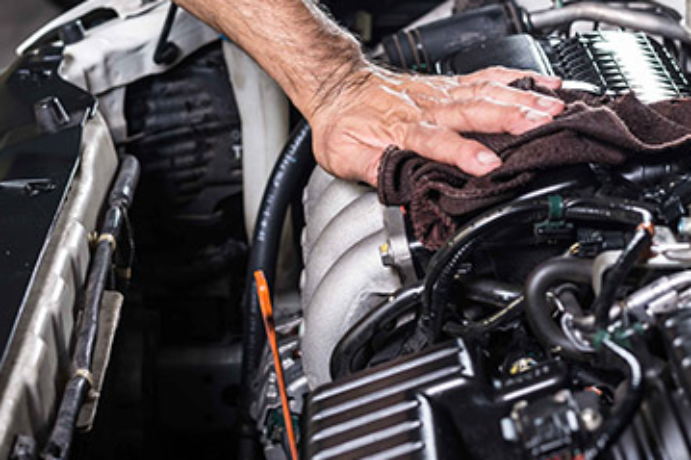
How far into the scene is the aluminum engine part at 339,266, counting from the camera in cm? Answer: 126
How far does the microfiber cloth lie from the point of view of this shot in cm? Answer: 118
